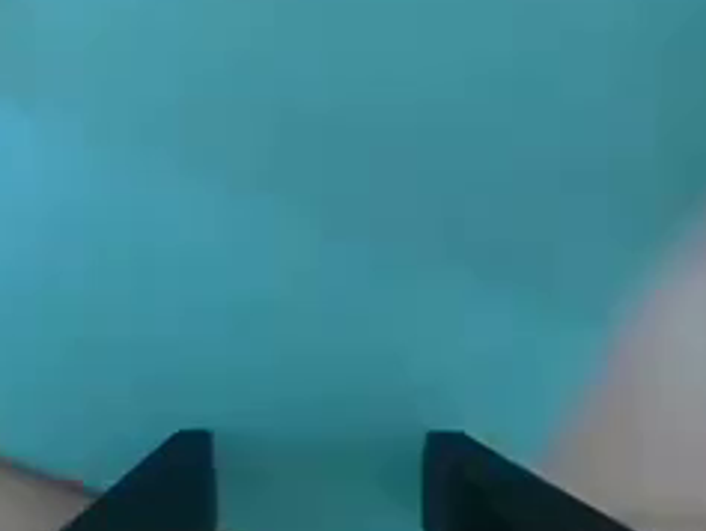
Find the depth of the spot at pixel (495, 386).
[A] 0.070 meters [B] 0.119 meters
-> [B] 0.119 meters
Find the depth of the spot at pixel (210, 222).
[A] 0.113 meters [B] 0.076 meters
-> [A] 0.113 meters
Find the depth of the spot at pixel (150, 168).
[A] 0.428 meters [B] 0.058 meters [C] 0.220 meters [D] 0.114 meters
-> [D] 0.114 meters
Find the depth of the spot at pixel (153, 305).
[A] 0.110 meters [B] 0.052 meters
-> [A] 0.110 meters
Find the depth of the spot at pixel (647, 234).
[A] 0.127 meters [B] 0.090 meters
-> [A] 0.127 meters
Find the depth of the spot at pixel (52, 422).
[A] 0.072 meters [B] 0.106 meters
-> [B] 0.106 meters
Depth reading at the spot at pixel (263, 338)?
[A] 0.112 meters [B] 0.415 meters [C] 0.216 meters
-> [A] 0.112 meters
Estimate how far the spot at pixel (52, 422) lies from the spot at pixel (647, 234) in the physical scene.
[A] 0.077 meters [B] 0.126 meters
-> [A] 0.077 meters
